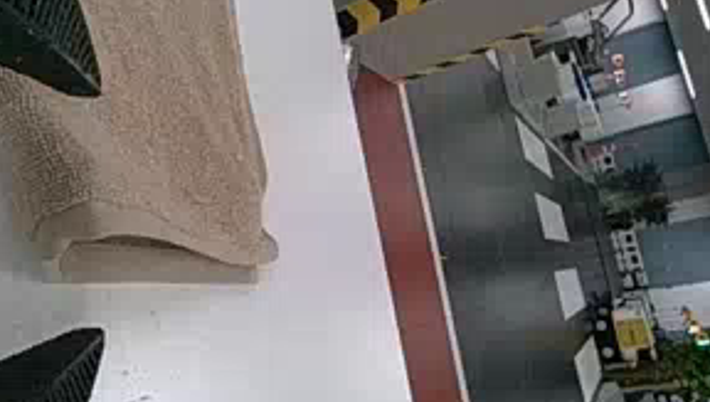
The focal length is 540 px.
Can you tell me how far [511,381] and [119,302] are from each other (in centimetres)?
396.0

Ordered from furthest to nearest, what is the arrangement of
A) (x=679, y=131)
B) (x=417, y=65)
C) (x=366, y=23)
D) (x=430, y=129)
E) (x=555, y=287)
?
(x=679, y=131) > (x=555, y=287) > (x=430, y=129) > (x=417, y=65) > (x=366, y=23)

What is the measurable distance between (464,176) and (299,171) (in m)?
3.736

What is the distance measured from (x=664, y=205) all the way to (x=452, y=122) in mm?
11452

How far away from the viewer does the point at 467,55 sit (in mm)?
2840

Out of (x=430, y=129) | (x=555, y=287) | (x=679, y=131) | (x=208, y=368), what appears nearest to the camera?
(x=208, y=368)

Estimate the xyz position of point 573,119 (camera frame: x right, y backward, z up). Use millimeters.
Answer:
(3127, -8037, 1174)

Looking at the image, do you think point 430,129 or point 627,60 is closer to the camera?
point 430,129

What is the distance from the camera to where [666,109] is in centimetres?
1289.1

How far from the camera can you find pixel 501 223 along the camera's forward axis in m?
4.680

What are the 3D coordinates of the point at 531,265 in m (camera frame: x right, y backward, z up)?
(1.701, -5.365, -0.625)

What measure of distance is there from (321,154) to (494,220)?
4210 mm

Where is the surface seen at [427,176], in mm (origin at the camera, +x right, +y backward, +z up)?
(429, -3273, 147)

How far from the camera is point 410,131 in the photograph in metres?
3.179

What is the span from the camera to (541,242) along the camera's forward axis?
610.8 cm

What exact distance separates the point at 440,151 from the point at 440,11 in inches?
54.71

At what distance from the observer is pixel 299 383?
0.331 m

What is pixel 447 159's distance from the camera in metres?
3.751

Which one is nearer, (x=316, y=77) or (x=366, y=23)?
(x=316, y=77)

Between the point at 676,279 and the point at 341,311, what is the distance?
15.519m

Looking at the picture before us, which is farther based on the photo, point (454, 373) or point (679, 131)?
point (679, 131)

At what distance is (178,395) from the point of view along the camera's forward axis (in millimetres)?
247

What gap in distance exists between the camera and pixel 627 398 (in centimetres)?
791.2
